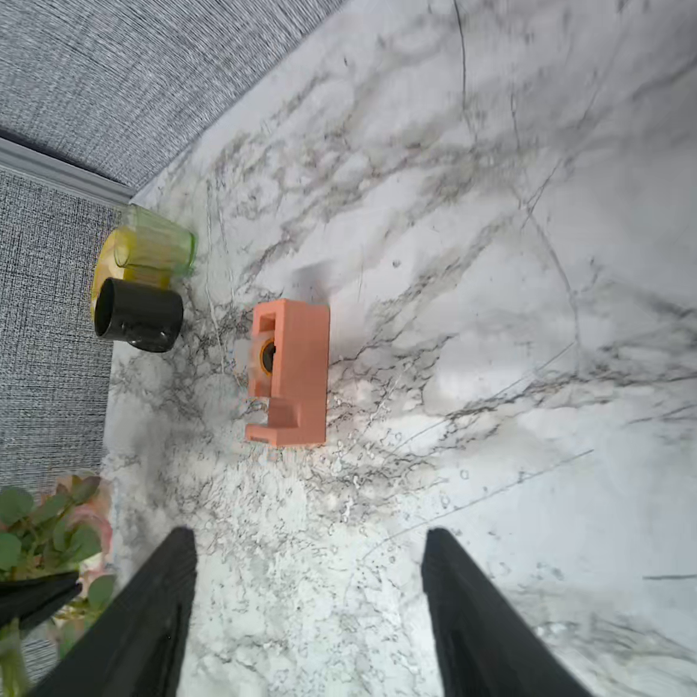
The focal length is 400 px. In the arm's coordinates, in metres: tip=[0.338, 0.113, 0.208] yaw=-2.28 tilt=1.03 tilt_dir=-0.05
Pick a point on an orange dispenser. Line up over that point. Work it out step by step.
Orange dispenser: at (290, 325)
Spot straight below the gripper: (561, 497)
Gap right in the image ≈ -0.175 m
Gap up in the image ≈ 0.120 m
Image right, in the arm's axes = (cos(yaw), sin(yaw)) = (cos(-2.28), sin(-2.28)) = (-0.651, -0.759)
Image up, in the arm's axes = (-sin(yaw), cos(yaw)) = (0.759, -0.651)
Move = gap right × image right + gap up × image up = -0.175 × (-0.651, -0.759) + 0.120 × (0.759, -0.651) = (0.205, 0.055) m
Goal = tip + move = (0.338, 0.113) + (0.205, 0.055) = (0.543, 0.168) m
Length of the move = √(0.205² + 0.055²) = 0.212 m
Already lined up (within 0.02 m)? 0.212 ≥ 0.02, so no
